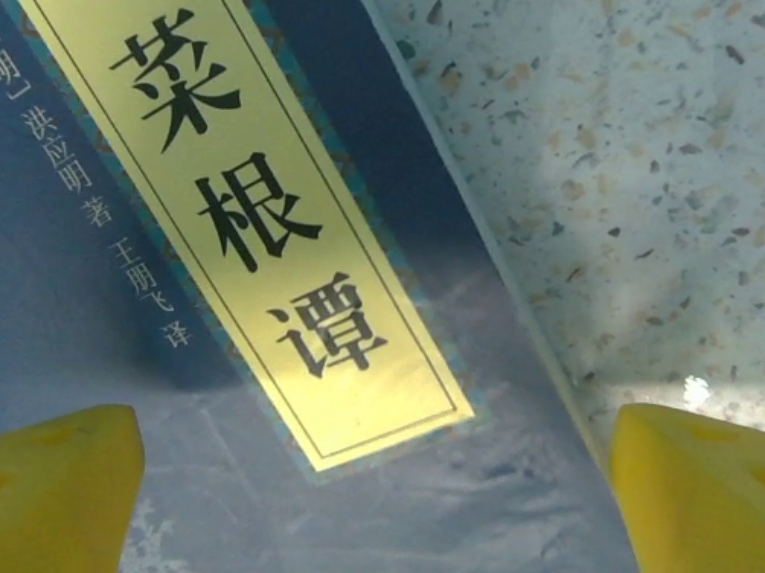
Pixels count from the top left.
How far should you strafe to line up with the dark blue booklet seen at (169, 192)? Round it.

3 cm to the left

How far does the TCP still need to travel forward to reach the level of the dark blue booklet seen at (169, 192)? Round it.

2 cm

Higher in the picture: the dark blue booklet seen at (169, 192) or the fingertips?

the dark blue booklet seen at (169, 192)

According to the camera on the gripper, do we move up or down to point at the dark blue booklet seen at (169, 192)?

up

